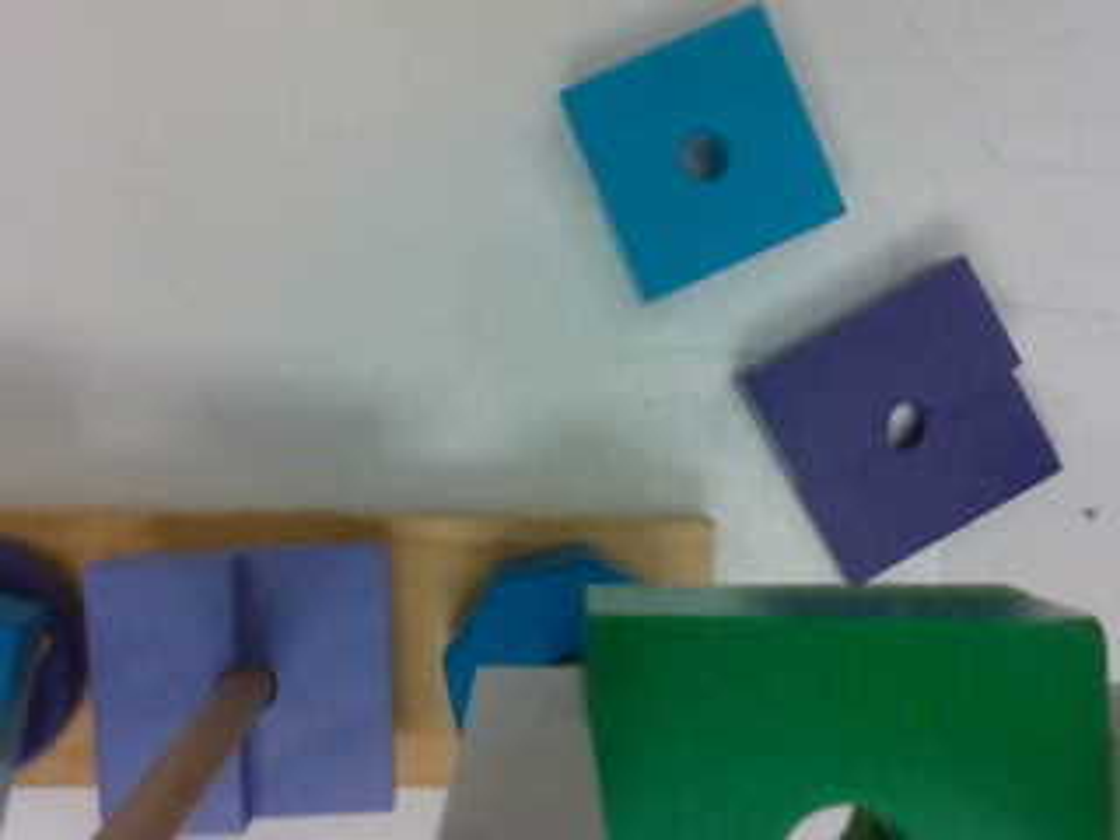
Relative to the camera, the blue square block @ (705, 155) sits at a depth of 34.6cm.
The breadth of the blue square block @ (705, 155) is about 6.8cm.
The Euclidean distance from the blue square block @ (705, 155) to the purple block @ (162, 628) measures 21.6cm.
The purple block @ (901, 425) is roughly 8.0cm across.
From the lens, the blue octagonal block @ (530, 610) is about 31.1cm away.
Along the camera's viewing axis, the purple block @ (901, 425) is 36.0cm out.
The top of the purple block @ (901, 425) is 1.7cm above the work surface.
